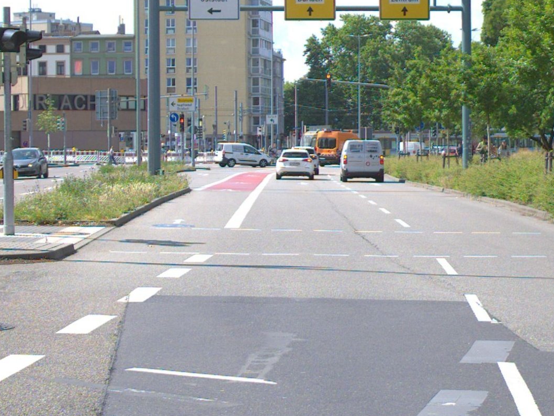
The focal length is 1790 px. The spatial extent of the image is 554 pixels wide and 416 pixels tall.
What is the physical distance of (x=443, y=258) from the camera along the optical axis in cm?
2335

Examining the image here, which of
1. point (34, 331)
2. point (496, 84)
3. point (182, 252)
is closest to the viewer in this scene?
point (34, 331)

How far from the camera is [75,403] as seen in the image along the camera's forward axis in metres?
10.1

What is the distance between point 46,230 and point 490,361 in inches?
635

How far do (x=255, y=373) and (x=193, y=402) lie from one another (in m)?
1.18

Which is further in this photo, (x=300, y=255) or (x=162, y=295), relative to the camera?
(x=300, y=255)

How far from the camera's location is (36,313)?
15307 millimetres

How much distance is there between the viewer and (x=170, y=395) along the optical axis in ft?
34.8

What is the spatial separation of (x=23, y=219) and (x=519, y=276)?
9.58 metres

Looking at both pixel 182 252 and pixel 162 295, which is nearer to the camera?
pixel 162 295

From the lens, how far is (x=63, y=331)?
1391 cm

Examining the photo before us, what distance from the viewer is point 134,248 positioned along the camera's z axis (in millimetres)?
24709

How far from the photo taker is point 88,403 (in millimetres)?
10169

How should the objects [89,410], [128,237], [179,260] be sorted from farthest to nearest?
1. [128,237]
2. [179,260]
3. [89,410]

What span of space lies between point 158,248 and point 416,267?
453 centimetres

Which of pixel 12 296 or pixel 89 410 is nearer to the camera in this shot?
pixel 89 410

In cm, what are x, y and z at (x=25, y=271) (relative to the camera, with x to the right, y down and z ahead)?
(-278, 69, 1990)

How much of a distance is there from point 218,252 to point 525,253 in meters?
4.20

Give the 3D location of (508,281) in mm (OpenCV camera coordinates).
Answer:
(2541, 802, 19668)

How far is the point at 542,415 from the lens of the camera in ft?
32.2

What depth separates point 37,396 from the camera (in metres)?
10.3

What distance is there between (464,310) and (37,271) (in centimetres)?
580

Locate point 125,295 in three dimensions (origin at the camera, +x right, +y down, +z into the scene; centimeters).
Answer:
(-146, 83, 1734)
